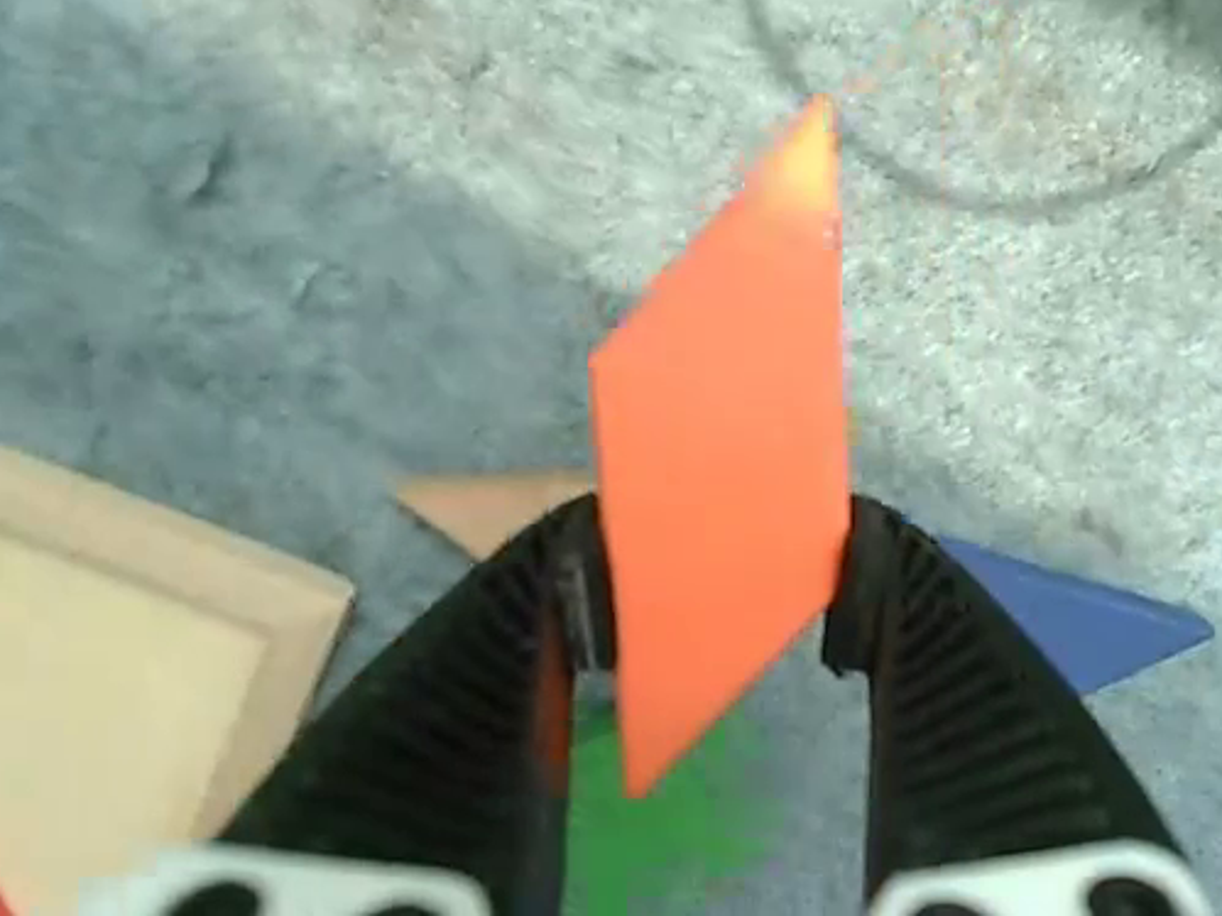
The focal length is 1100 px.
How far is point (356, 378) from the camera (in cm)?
18.7
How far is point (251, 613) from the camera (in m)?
0.192
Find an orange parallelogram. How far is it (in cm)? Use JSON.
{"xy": [721, 451], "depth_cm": 11.4}
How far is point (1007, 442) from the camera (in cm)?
19.8
